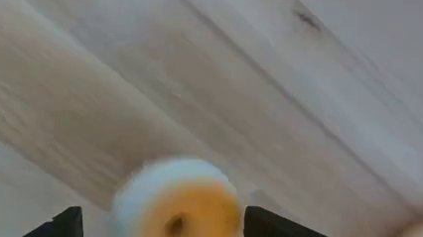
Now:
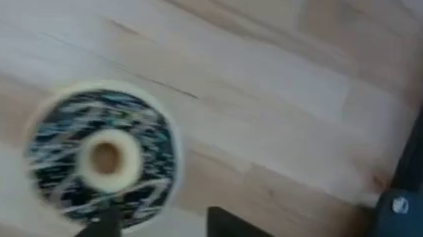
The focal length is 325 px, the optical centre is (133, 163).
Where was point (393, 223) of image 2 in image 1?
out of view
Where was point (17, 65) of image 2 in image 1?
[395, 162]
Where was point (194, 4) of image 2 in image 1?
out of view
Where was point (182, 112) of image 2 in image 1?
out of view
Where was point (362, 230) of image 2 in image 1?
out of view
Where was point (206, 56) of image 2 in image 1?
out of view
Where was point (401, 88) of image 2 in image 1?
out of view
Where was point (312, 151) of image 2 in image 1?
out of view
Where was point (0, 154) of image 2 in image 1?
out of view
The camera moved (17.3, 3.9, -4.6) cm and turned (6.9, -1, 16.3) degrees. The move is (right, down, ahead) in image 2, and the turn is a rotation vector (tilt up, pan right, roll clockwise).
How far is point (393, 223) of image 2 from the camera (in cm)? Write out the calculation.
In image 1: out of view, so can't triangulate
Depth ≈ 19.0 cm
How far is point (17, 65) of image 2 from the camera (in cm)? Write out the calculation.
In image 1: (395, 162)
Lens distortion: small
Without the rotation = (395, 162) rotated by (-6.9, 1, -16.3) degrees = (397, 126)
Disparity in x = 397 - 17 = 380 px
Pixels from centre = 397 - 133 = 264 px
Depth = (focal length * move right - pixels from centre * move ahead) / disparity = (325 * 17.3 - 264 * (-4.6)) / 380 = (5622.5 - (-1214.4)) / 380 = 6836.9 / 380 = 18.0 cm
